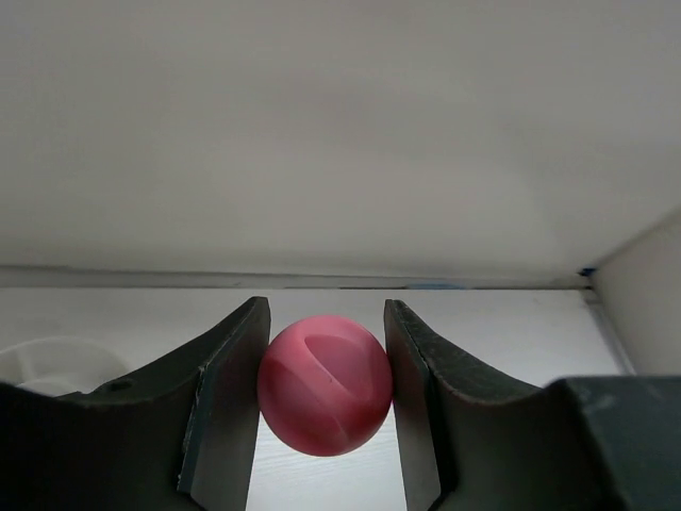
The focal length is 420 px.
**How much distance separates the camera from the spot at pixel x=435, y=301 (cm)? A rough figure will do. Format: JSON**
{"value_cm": 64}

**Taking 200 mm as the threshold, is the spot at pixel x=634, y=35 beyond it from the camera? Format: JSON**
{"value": true}

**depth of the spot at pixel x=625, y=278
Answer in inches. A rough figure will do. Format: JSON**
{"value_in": 29}

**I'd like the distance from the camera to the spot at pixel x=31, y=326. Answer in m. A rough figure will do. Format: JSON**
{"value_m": 0.44}

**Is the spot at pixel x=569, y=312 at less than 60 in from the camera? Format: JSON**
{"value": true}

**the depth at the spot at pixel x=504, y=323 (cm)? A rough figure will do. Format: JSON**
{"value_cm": 66}

